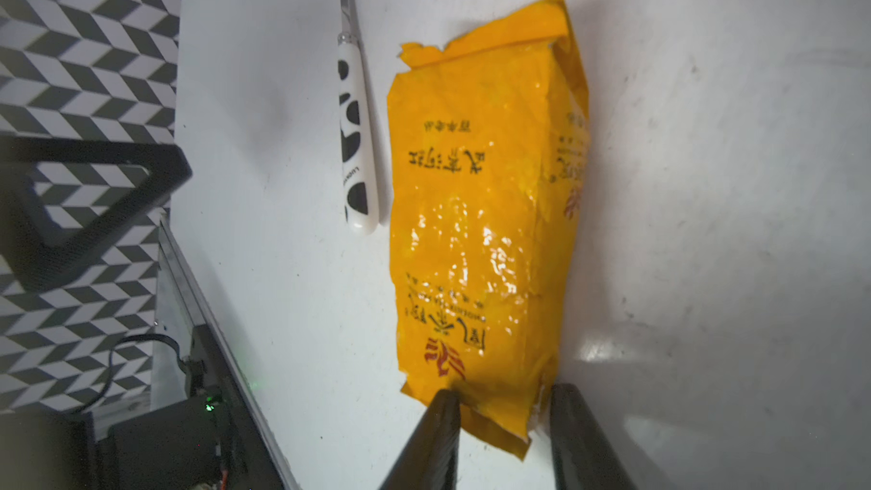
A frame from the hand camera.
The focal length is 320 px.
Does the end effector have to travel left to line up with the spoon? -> Yes
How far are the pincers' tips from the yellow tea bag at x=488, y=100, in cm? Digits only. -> 8
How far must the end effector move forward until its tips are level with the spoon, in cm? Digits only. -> 6
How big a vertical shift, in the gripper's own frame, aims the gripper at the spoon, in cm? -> up 4
